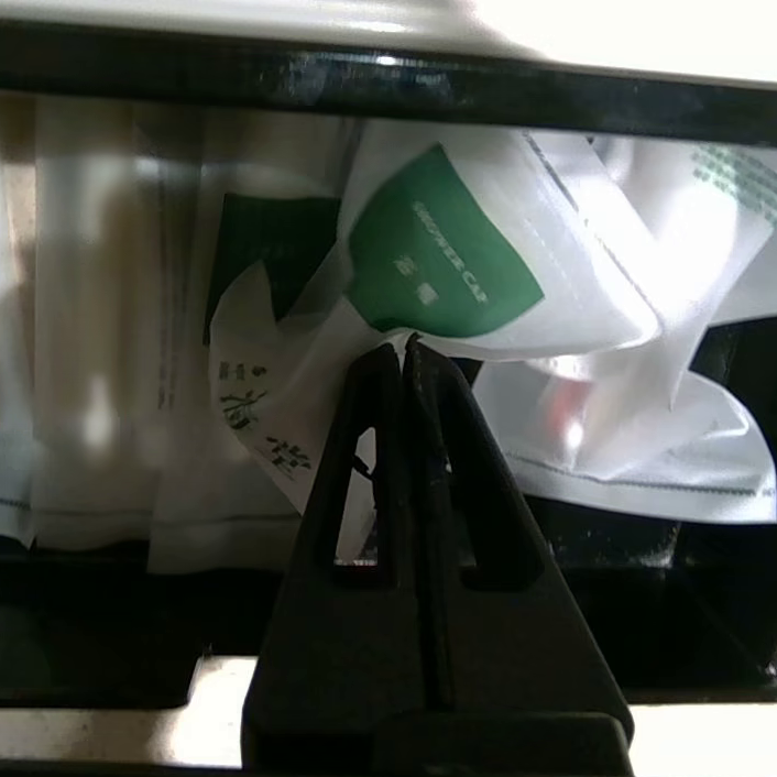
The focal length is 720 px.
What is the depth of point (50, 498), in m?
0.155
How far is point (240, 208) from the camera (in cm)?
12.9
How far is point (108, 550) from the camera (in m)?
0.163
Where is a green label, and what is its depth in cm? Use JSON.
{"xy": [442, 278], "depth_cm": 11.9}
